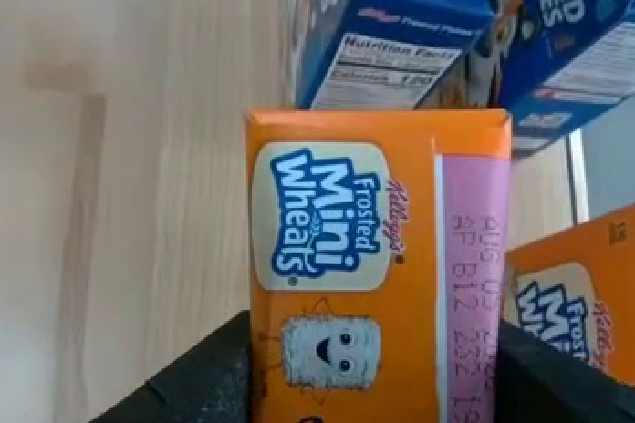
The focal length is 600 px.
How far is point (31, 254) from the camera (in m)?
0.270
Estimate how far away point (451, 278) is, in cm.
8.6
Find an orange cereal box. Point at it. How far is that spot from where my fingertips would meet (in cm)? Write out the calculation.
Where the fingertips would meet: at (379, 339), depth ≈ 10.9 cm
Orange cereal box: at (374, 183), depth ≈ 8.7 cm
Ahead = object depth − fingertip depth = 8.7 − 10.9 = -2.2 cm
Right of the fingertips ≈ -0.3 cm
Down from the fingertips ≈ -2.7 cm
Total distance = √(ahead² + right² + down²) = √((-2.2)² + (-0.3)² + (-2.7)²) = 3.5 cm
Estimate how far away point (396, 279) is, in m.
0.086
